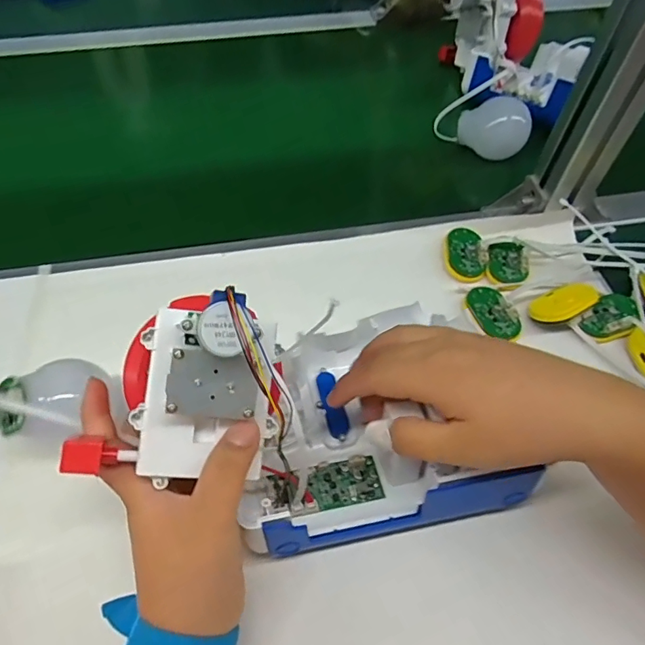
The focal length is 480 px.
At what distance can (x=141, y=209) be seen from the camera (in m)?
0.969

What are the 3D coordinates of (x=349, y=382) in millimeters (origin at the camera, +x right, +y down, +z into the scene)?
(15, 35, 274)

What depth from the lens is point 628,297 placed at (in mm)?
393

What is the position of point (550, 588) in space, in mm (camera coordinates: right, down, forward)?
(141, 166, 301)

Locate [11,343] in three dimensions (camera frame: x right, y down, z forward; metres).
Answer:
(-0.252, 0.018, 0.379)

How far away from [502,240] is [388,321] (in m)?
0.145

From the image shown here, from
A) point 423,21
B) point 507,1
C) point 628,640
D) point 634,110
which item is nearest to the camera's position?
point 628,640

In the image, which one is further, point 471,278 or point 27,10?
point 27,10

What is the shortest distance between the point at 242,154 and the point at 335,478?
2.777 ft

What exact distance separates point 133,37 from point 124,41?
16mm

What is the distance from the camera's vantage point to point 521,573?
0.307 meters

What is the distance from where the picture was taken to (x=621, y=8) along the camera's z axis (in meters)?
0.333

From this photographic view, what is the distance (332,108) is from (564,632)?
35.82 inches

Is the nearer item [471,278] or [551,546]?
[551,546]

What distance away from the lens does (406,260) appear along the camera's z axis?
0.424 m

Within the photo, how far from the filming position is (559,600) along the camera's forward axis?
29.8cm

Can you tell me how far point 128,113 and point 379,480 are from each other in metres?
1.505

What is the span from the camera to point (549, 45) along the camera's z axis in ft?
1.979

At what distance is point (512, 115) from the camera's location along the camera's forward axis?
1.605 ft

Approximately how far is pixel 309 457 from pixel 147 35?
705mm

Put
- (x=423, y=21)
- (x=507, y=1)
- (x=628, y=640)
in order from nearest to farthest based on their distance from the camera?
(x=628, y=640), (x=507, y=1), (x=423, y=21)

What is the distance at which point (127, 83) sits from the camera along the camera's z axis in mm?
1407

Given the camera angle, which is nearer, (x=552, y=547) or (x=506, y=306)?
(x=552, y=547)
